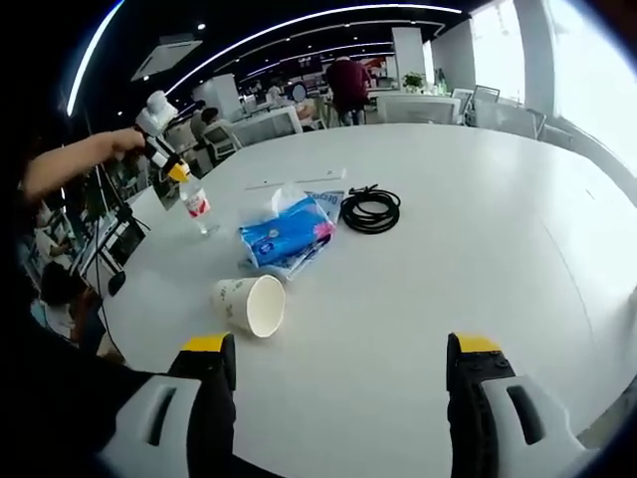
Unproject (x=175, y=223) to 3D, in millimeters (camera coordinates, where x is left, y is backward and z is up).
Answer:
(557, -584, 70)

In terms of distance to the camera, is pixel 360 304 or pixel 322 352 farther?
pixel 360 304

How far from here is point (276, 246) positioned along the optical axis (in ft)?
0.990

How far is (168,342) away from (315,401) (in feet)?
0.914

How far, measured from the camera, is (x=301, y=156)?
0.726 m

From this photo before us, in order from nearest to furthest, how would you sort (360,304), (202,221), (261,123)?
1. (360,304)
2. (202,221)
3. (261,123)

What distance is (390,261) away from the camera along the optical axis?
0.306m

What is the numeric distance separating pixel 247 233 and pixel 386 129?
81.8 centimetres

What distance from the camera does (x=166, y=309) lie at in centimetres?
30.9

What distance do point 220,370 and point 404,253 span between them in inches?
11.53

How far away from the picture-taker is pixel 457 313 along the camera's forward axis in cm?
22.4

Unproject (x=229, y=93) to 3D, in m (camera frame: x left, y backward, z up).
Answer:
(2.446, -3.517, 3.487)

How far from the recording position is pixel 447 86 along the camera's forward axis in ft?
9.791

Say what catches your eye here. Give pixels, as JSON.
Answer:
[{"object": "round white table", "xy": [518, 229]}]

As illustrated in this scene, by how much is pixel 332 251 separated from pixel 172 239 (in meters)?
0.515

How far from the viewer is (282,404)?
18.2cm

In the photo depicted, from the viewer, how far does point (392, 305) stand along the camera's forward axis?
0.836 ft

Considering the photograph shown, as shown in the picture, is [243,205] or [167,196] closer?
[243,205]
